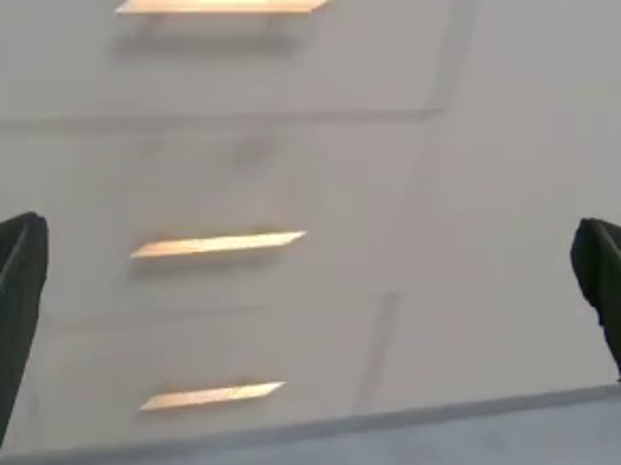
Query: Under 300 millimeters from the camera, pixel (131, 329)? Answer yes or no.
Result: No
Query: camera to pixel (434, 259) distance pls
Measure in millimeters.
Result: 760
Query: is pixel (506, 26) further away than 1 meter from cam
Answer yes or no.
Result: No
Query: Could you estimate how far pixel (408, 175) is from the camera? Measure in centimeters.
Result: 67.3
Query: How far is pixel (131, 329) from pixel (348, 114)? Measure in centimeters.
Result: 31.1
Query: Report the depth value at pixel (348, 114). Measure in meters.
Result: 0.610
